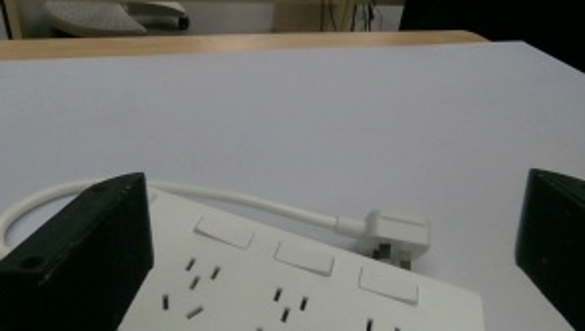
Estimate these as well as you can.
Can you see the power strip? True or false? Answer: true
